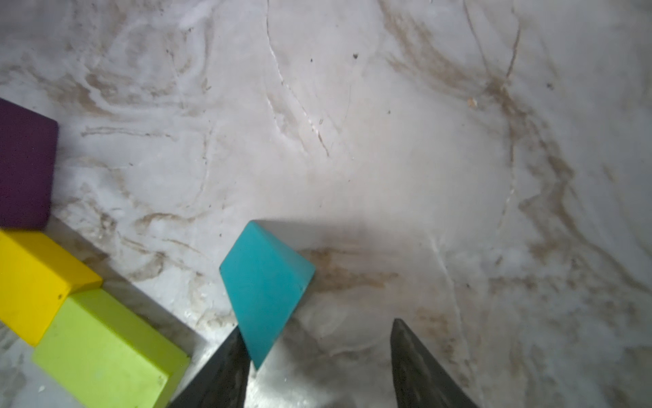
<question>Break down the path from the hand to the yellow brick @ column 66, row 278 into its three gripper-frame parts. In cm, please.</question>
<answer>11.8 centimetres to the left / 1.2 centimetres up / 1.6 centimetres forward.</answer>
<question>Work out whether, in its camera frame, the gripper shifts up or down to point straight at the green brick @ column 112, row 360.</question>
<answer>Down.</answer>
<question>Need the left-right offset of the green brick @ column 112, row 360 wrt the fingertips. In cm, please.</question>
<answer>9.0 centimetres to the left.</answer>
